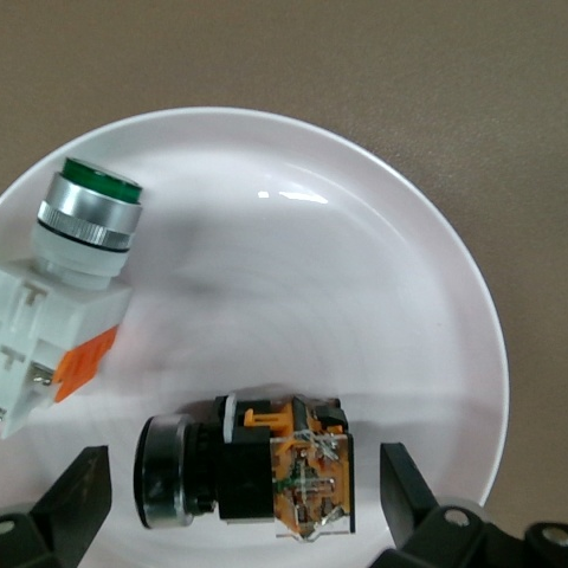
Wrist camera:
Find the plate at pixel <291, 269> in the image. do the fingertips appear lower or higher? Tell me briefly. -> In the image, the fingertips appear lower than the plate at pixel <291, 269>.
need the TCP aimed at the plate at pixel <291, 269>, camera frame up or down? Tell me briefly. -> Nudge it up.
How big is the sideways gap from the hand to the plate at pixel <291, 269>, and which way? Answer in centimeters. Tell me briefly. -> Best guess: 1.6cm right.
